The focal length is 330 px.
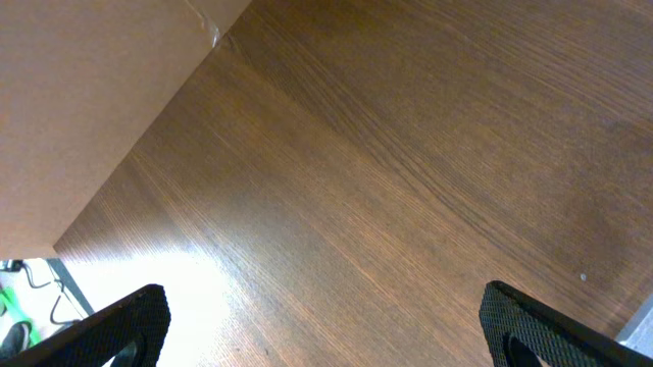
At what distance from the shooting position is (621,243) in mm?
293

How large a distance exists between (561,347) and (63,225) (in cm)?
59.1

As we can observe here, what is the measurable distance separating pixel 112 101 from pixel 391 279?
39.2cm

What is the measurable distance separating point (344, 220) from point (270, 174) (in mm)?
108

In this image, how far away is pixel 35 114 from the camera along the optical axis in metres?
0.349

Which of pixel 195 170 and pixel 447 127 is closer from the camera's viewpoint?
pixel 447 127

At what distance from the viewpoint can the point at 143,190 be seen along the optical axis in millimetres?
454

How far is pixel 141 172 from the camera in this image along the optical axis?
18.16 inches

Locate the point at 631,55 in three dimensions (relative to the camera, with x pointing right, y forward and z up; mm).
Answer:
(298, 322, 127)

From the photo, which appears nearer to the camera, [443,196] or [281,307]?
[443,196]

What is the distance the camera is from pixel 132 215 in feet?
1.481

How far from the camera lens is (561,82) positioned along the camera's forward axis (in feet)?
1.097

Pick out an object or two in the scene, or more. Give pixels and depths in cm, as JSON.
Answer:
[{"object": "brown board", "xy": [83, 93], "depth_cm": 37.3}]

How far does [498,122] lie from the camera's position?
34.3 cm

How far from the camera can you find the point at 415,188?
1.157 feet

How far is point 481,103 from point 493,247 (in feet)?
0.496

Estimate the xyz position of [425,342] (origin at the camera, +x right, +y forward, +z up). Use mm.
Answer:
(96, 321, -153)
